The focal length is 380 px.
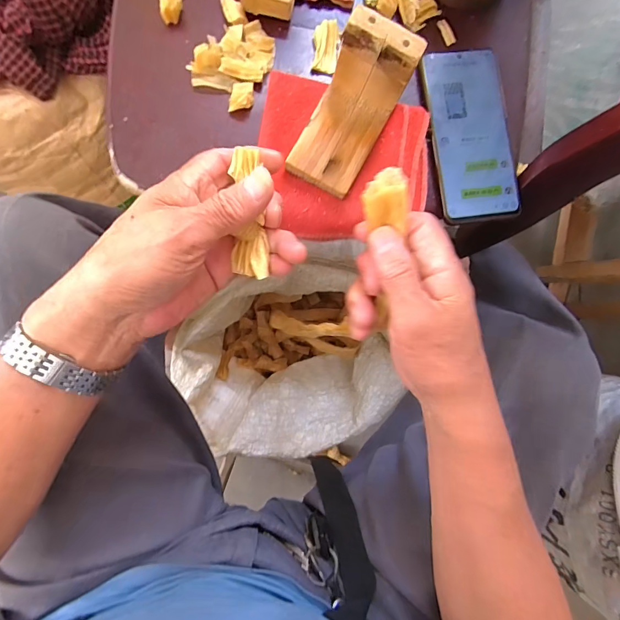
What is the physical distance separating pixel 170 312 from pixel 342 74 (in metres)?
0.25

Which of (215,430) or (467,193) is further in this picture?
(215,430)

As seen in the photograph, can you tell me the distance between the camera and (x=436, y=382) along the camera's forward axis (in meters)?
0.23

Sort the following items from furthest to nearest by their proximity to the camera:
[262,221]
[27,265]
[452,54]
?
1. [452,54]
2. [27,265]
3. [262,221]

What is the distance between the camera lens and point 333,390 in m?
0.61

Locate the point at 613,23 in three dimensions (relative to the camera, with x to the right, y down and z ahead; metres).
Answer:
(0.343, -0.324, 0.428)

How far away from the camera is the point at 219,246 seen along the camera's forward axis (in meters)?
0.25

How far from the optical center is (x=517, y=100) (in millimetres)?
380

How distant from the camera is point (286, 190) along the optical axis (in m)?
0.34

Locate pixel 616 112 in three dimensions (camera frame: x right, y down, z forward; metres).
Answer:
(0.208, -0.134, 0.256)

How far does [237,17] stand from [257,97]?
71mm

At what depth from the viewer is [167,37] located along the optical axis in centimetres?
34.7

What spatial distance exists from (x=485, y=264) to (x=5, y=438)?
557 mm

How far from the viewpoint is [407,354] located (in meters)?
0.23

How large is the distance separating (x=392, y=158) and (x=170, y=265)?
0.793 ft

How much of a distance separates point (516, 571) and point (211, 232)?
280 mm

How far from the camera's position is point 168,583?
296 mm

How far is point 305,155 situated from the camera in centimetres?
32.7

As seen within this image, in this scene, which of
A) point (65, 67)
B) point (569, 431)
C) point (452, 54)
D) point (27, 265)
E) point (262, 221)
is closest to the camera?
point (262, 221)

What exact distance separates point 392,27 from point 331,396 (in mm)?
475

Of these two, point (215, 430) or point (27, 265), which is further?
point (215, 430)

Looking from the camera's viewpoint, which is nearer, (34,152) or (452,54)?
(452,54)

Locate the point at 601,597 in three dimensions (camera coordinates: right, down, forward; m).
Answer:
(0.347, 0.342, 0.449)
